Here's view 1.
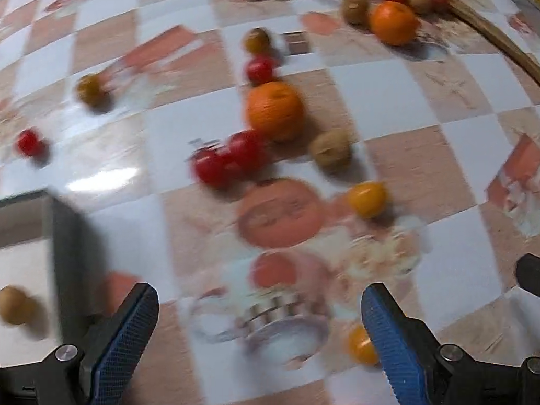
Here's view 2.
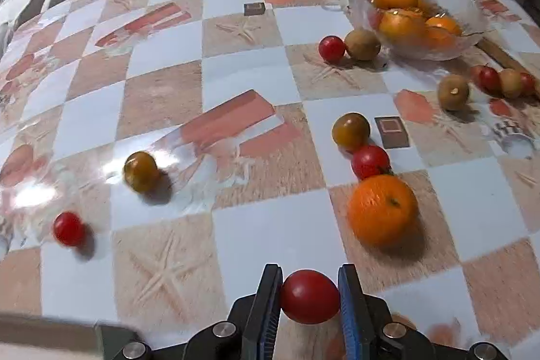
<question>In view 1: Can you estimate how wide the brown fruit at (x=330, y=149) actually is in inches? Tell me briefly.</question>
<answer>About 1.0 inches.</answer>
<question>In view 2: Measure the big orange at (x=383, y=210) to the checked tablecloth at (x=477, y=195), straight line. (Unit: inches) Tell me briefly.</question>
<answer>It comes to 3.4 inches.</answer>
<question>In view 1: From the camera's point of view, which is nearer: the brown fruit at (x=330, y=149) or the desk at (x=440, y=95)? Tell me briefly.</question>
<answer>The brown fruit, it seems.</answer>
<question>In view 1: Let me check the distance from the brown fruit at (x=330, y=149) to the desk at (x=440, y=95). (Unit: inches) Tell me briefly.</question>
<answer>My estimate is 4.7 inches.</answer>
